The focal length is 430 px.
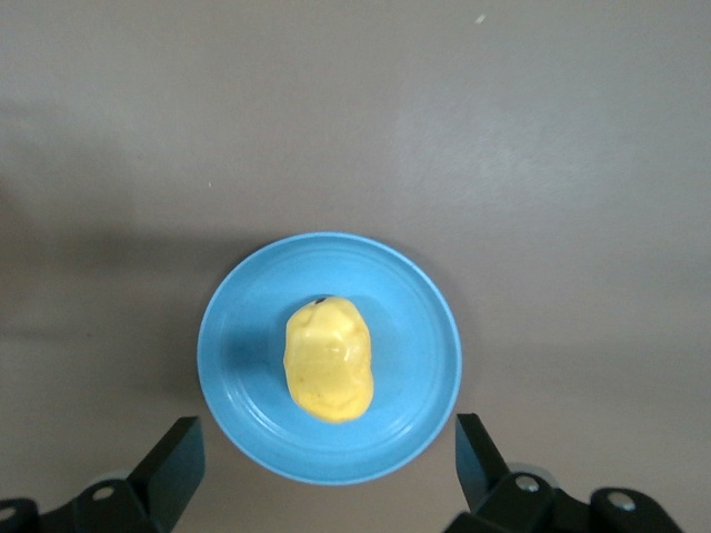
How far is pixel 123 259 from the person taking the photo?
1.101ft

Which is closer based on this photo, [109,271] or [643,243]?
[643,243]

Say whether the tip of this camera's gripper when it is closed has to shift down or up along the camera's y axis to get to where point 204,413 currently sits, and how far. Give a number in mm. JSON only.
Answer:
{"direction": "down", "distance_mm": 60}

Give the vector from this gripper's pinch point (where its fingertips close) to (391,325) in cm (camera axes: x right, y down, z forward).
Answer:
(3.6, -1.6, 16.0)

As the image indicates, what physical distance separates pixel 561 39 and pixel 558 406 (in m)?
0.27

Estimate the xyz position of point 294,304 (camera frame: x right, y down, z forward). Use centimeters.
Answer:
(-4.8, 2.8, 32.5)

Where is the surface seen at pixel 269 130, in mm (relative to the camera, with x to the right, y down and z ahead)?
(-65, -102, 316)

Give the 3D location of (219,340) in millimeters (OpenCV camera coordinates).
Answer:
(-105, 54, 324)

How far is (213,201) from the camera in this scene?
326 millimetres

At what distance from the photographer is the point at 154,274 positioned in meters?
0.34

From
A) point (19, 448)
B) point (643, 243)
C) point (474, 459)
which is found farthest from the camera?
point (19, 448)

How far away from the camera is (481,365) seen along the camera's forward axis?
335mm

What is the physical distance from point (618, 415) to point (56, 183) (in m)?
0.47

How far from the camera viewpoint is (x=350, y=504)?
0.36m

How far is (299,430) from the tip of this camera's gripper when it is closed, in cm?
19.3

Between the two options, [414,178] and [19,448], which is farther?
[19,448]

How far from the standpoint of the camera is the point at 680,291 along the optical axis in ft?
1.05

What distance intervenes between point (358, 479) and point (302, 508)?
6.9cm

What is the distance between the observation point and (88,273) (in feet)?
1.11

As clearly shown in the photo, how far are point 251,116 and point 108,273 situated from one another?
0.17 m

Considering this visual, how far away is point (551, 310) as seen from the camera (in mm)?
326

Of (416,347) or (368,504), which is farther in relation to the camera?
(368,504)

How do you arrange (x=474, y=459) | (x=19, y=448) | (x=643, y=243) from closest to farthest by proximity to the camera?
(x=474, y=459) < (x=643, y=243) < (x=19, y=448)

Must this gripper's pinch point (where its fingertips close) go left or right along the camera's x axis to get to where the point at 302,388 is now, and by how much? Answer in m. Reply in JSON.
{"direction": "left", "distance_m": 0.026}

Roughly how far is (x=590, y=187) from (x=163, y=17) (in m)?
0.33

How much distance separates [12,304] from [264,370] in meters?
0.21

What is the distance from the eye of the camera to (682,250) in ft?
1.04
